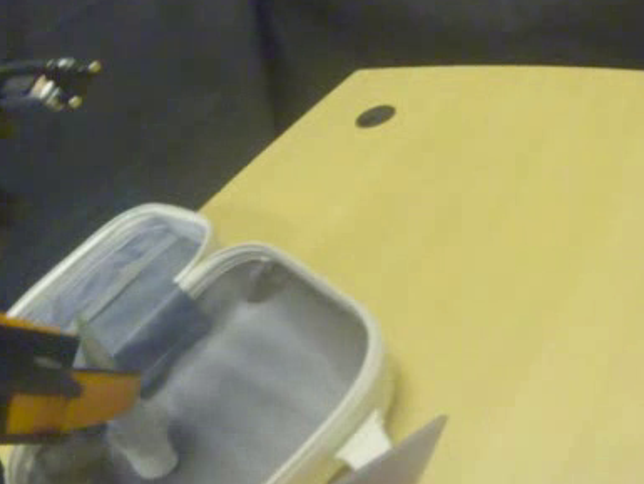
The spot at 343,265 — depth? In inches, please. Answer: Close to 18.4 inches.
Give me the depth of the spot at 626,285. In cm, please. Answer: 31.8 centimeters.
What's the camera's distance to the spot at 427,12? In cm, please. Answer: The camera is 84.4 centimeters from the spot at 427,12.
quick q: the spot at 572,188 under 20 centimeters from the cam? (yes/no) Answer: No.
